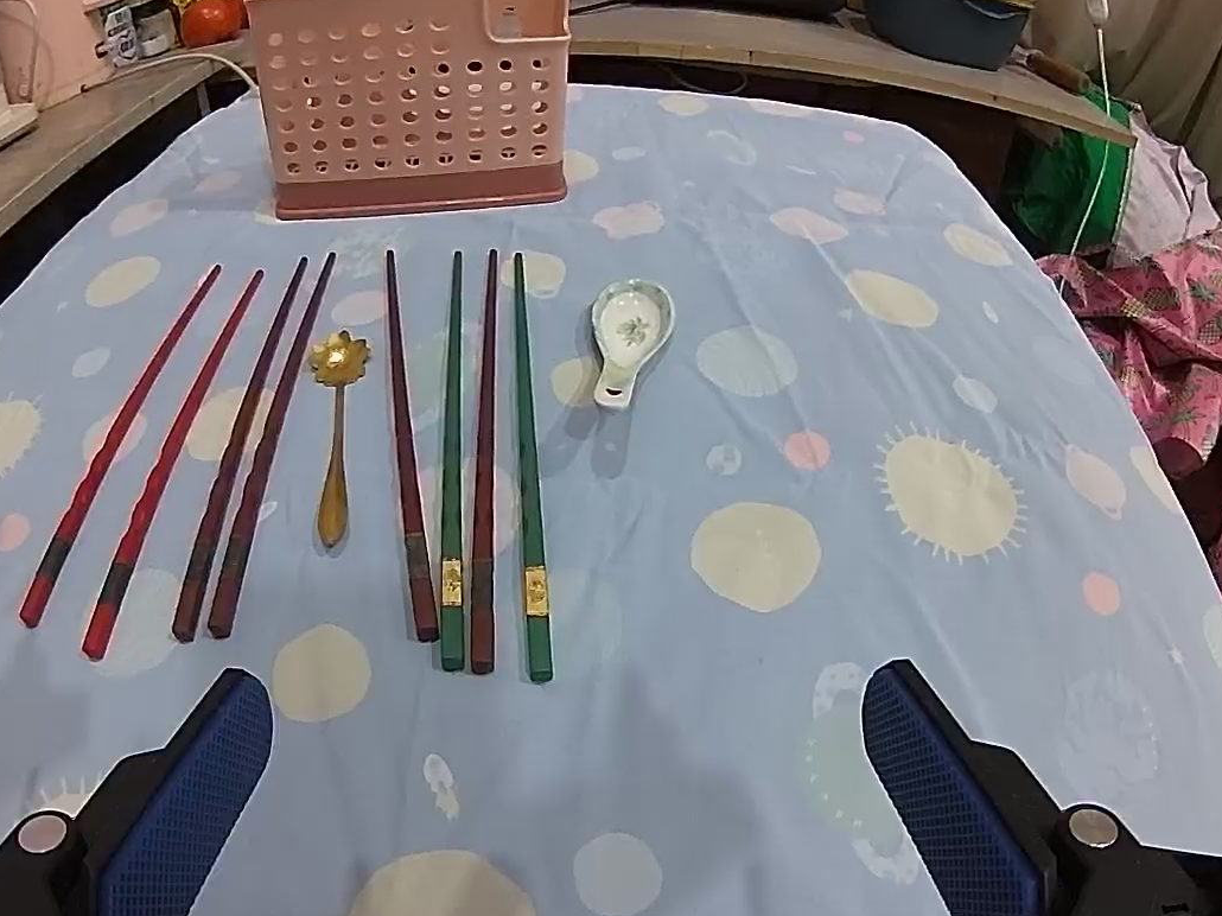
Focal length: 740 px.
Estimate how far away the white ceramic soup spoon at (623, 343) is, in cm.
34.9
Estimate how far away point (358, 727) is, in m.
0.208
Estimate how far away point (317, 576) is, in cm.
24.7
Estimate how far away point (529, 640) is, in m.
0.229
